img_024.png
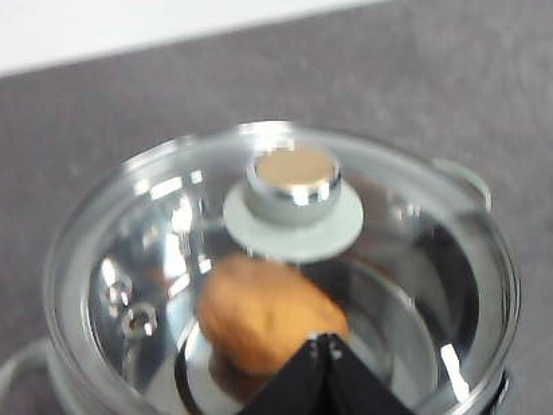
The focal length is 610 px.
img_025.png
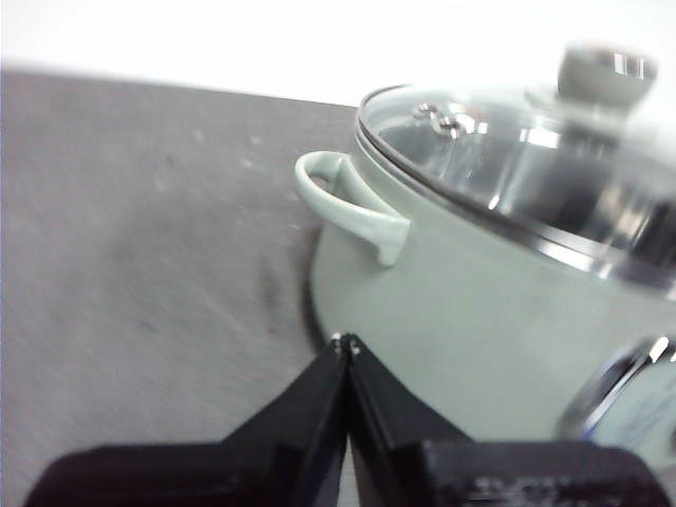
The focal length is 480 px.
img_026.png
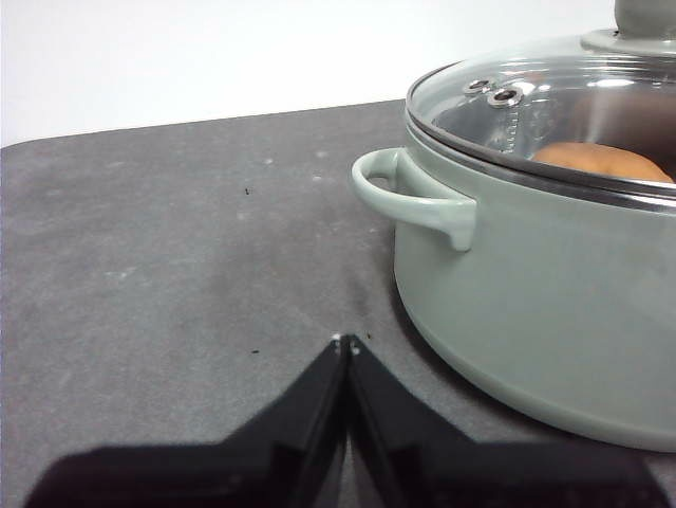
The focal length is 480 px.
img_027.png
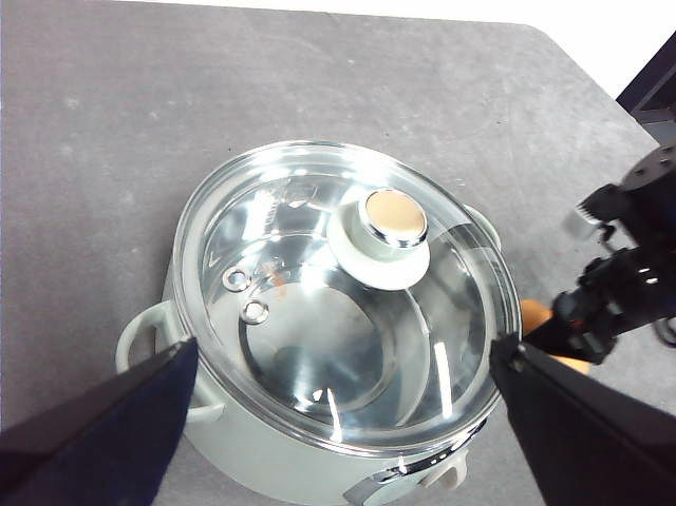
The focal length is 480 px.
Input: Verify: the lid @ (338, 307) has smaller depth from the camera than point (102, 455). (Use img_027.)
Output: no
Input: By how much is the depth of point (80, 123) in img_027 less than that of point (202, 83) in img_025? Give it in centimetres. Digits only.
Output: 20.6
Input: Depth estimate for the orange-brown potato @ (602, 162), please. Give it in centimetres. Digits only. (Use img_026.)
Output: 26.9
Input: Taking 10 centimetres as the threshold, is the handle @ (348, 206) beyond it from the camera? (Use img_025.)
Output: yes
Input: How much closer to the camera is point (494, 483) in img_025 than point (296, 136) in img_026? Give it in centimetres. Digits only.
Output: 59.8
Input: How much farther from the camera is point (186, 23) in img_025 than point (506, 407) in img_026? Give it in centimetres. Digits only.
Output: 40.0
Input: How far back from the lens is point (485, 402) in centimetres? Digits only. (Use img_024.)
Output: 26.1
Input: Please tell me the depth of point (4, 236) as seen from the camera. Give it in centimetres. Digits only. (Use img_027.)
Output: 40.4
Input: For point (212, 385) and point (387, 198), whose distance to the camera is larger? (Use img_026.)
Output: point (212, 385)
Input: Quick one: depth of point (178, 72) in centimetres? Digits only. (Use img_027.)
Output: 59.7
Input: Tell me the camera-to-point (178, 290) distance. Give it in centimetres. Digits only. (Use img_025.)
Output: 31.8
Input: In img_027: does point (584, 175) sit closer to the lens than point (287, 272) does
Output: no
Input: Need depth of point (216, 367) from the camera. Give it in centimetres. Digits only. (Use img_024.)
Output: 37.0
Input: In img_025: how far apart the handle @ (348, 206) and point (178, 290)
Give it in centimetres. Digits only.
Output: 16.9
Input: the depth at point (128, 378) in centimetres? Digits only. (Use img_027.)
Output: 10.4
